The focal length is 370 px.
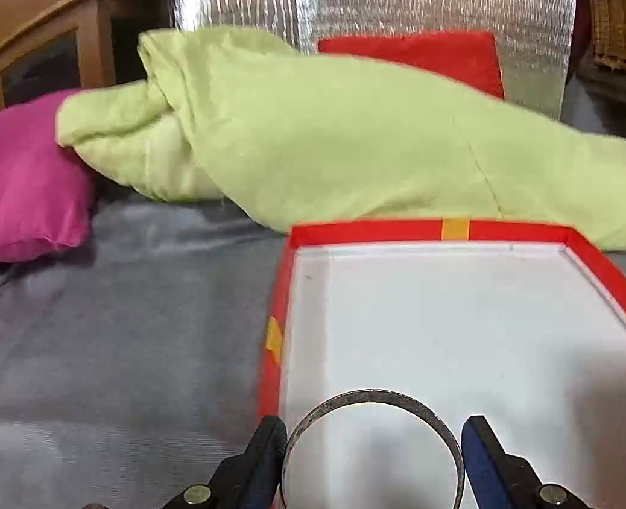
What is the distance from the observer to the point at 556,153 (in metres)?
0.314

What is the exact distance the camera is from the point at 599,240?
300 millimetres

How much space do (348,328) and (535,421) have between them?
0.425ft

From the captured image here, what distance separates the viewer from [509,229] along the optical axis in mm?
299

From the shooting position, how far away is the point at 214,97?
0.316m

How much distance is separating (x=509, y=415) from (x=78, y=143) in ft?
1.511

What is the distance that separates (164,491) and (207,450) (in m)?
0.033

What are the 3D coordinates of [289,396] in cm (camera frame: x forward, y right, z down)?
(19.5, -1.5, 7.8)

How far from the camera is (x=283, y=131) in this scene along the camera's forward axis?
30.8 cm

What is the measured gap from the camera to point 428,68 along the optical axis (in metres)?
0.726

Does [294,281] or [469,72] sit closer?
[294,281]

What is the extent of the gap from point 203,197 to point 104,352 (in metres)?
0.179

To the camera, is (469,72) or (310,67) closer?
(310,67)

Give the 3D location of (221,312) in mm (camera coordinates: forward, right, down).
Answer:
(270, -70, 41)

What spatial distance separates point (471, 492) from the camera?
0.433 ft

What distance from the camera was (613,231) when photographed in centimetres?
29.5

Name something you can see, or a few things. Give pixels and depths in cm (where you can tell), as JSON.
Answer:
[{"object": "silver cuff bangle", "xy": [371, 482]}, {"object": "red box", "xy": [600, 255], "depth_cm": 24.7}, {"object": "grey cover", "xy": [70, 397], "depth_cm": 20.7}]

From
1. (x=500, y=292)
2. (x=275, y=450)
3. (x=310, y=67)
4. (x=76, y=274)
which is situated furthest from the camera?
(x=76, y=274)
